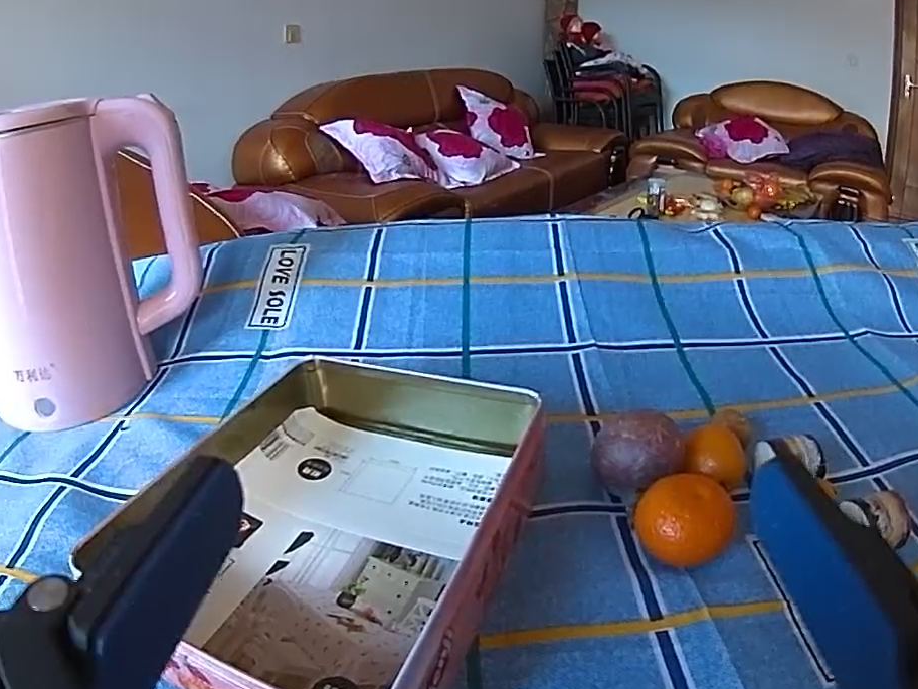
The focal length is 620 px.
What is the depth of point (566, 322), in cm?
46.2
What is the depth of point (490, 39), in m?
3.87
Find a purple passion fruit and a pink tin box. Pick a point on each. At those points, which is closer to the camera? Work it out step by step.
Purple passion fruit: at (635, 451), depth: about 27.9 cm
Pink tin box: at (431, 651), depth: about 17.6 cm
Depths: 17.6 < 27.9
Closer: pink tin box
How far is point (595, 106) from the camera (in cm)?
390.9
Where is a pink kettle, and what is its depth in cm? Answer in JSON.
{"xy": [55, 263], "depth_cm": 32.5}
